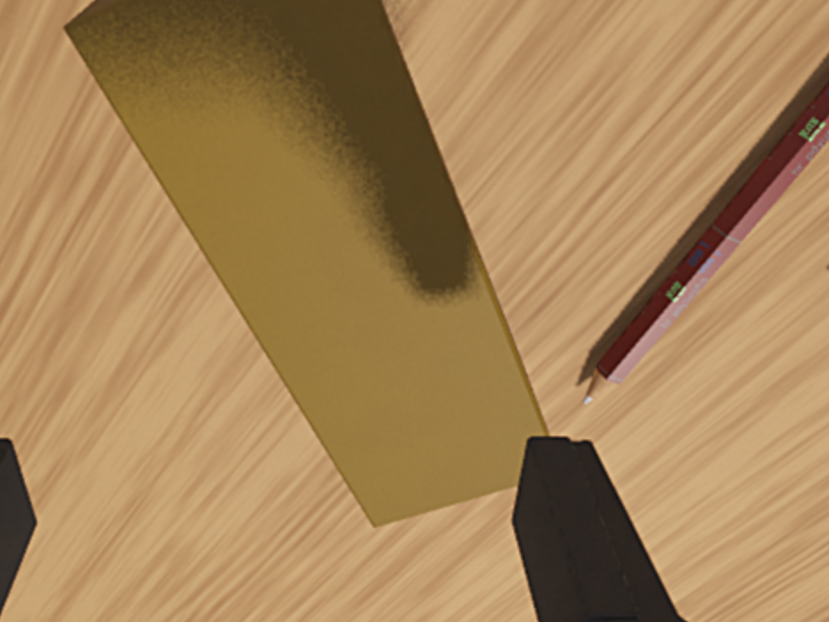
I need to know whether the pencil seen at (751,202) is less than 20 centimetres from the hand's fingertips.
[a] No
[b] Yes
b
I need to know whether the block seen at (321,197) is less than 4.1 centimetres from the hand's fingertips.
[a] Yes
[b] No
b
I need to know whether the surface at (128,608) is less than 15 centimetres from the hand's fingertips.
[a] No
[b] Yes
a
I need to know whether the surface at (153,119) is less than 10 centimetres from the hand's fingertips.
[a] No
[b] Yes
b
